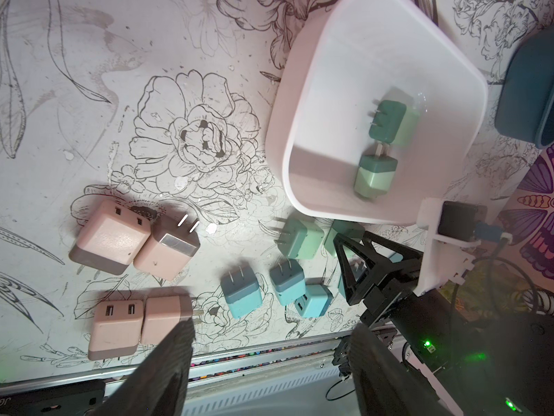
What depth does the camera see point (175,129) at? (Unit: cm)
19.2 cm
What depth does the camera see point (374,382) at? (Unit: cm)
8.4 cm
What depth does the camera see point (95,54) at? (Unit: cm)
15.2 cm
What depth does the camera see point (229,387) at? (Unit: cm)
37.3 cm
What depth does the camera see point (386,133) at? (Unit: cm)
26.8 cm
